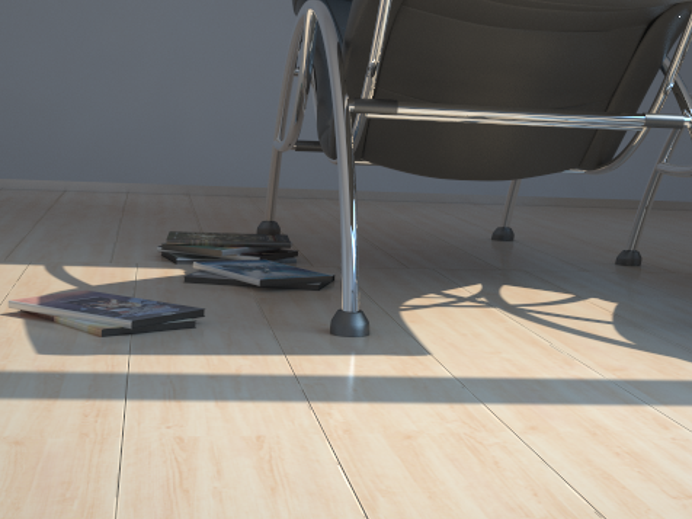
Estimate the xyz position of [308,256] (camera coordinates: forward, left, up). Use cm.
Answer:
(355, 10, 1)

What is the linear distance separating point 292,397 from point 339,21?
1.87 m

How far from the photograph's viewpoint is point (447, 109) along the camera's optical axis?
2.61 m

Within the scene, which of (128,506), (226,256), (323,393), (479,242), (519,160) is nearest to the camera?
(128,506)

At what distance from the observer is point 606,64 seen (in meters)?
2.77

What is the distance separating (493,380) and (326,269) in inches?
51.3

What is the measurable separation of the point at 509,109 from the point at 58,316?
970 millimetres

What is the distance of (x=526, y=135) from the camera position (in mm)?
2953

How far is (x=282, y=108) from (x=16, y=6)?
6.90ft

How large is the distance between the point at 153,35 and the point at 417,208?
133cm

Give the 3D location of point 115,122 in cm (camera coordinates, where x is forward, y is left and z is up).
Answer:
(549, 96, 57)

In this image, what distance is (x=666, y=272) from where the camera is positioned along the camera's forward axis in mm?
3499

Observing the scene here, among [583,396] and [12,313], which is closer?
[583,396]

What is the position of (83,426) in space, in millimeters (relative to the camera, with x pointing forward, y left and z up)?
(1685, 328, -209)

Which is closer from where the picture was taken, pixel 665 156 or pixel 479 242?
pixel 665 156

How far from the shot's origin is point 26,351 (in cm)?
215

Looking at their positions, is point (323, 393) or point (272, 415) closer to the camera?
point (272, 415)

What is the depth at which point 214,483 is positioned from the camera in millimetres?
1455

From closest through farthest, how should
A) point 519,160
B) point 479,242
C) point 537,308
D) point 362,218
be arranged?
point 537,308, point 519,160, point 479,242, point 362,218

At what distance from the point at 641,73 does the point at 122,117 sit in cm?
311

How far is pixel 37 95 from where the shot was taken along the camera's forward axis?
5.43 m

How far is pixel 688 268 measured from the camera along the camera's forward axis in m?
3.62

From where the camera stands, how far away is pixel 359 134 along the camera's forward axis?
277 cm
